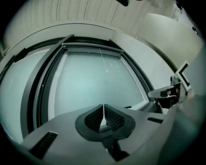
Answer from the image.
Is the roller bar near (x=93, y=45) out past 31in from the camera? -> No
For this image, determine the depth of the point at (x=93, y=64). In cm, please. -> 45.4cm
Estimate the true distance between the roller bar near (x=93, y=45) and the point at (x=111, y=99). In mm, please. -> 601mm
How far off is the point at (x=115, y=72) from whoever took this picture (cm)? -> 48.2cm
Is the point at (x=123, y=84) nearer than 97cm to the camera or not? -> Yes
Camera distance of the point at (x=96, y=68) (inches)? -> 17.2in
